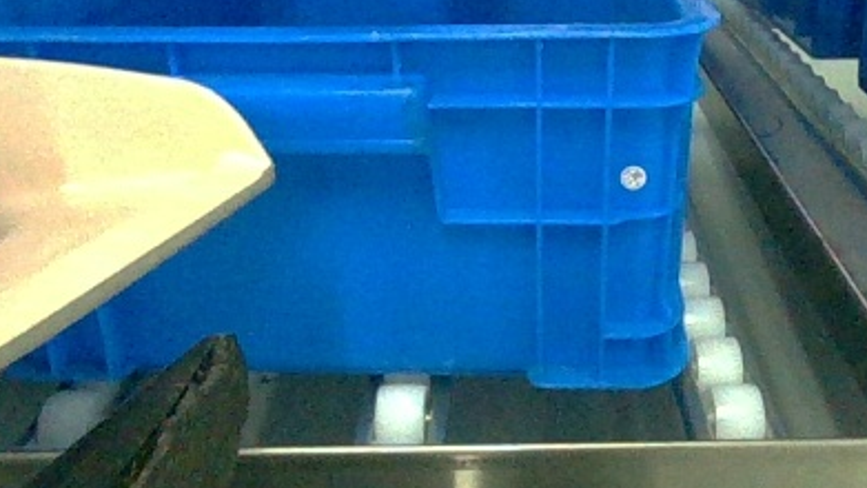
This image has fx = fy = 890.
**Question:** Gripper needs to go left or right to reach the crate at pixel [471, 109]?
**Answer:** left

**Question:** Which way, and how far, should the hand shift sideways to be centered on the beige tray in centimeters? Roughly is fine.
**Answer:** 16 centimeters left

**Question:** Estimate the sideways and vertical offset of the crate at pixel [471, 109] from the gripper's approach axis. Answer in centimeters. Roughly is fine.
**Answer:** 3 centimeters left / 8 centimeters down

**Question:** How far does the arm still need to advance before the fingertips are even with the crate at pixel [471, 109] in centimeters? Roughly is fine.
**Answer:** approximately 22 centimeters

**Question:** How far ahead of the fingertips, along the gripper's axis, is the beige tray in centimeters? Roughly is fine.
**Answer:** approximately 18 centimeters

